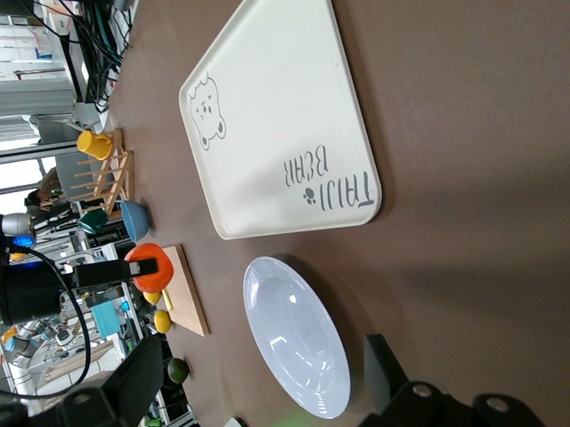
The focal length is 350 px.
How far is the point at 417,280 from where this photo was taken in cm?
30.3

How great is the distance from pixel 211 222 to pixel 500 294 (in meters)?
0.512

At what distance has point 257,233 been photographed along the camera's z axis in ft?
1.654

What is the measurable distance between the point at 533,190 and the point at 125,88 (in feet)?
3.119

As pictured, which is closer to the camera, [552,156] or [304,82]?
[552,156]

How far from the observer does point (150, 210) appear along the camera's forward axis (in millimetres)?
1025

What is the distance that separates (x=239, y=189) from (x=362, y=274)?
0.802 ft

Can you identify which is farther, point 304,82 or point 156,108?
point 156,108

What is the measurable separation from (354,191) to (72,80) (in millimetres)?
1334

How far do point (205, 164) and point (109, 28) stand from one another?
571mm

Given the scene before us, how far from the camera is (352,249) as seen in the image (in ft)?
1.184

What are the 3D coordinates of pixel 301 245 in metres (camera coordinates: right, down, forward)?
(0.018, 0.038, 0.436)

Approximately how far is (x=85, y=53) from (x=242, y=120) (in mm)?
840

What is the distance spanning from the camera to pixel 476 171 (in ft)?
0.779

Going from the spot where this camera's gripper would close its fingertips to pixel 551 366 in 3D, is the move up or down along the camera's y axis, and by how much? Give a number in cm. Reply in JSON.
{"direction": "down", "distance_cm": 4.3}

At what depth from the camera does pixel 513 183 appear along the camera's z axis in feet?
0.725

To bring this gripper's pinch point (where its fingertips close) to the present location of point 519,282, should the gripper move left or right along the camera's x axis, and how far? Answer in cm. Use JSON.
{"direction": "right", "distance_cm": 17.0}

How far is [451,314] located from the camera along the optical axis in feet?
0.928

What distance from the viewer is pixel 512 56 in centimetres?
20.4

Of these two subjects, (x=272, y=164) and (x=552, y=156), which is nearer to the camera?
(x=552, y=156)

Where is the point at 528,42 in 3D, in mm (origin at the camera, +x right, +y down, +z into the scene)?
(138, -99, 196)

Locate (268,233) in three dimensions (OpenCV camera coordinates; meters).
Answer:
(-0.026, 0.025, 0.473)

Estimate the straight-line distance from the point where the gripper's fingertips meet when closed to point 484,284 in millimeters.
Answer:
181

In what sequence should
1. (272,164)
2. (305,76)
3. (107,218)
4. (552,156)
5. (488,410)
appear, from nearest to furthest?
(488,410) < (552,156) < (305,76) < (272,164) < (107,218)

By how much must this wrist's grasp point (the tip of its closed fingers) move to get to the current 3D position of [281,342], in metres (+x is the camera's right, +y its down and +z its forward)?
(0.003, 0.131, 0.348)

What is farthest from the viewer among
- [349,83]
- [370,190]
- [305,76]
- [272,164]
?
[272,164]

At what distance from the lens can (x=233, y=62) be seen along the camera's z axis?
0.441 meters
